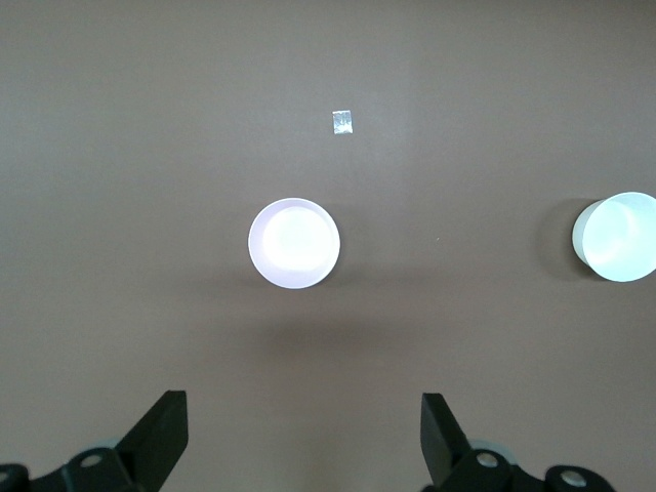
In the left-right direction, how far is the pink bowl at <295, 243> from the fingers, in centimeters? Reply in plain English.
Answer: The lateral move that lines the hand up with the pink bowl at <295, 243> is 4.1 cm left.
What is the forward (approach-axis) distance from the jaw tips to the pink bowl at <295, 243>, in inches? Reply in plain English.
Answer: Counting only the direction the gripper points, the pink bowl at <295, 243> is ahead of the jaw tips by 15.9 in.
